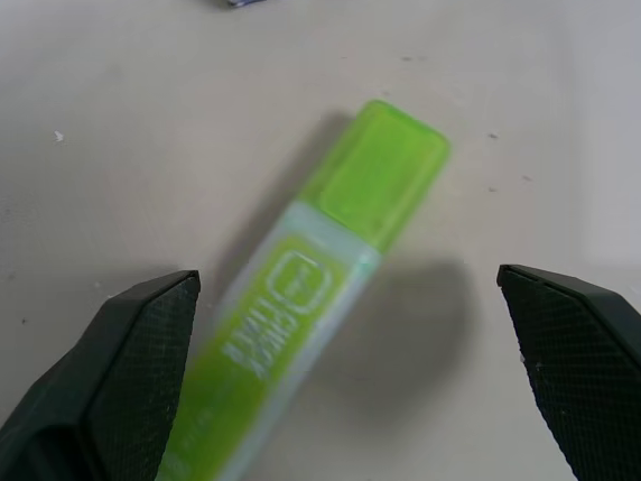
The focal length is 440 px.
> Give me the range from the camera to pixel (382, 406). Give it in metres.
0.112 metres.
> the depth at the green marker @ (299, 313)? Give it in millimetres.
100 millimetres.
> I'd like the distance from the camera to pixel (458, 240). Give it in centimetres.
12.5 centimetres.
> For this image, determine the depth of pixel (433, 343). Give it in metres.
0.117 metres.
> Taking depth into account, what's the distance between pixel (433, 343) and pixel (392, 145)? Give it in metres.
0.053 metres.
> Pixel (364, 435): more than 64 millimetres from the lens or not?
Yes.
